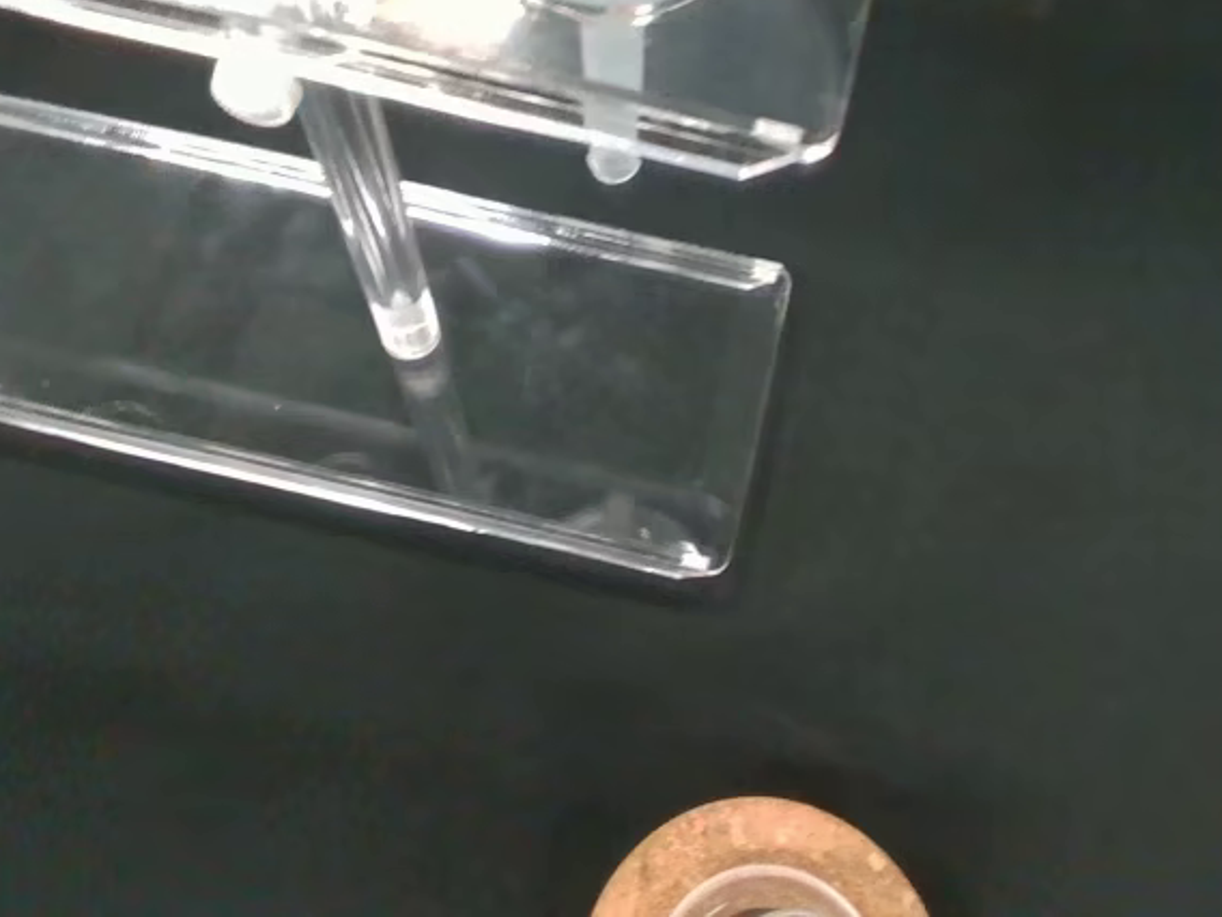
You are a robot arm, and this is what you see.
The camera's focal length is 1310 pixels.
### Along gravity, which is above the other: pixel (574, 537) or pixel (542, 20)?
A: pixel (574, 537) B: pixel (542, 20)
B

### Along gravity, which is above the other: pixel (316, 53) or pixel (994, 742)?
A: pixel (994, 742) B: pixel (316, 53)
B

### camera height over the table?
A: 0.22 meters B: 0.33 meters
B

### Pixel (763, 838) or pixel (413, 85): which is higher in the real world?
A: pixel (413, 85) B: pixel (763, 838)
A

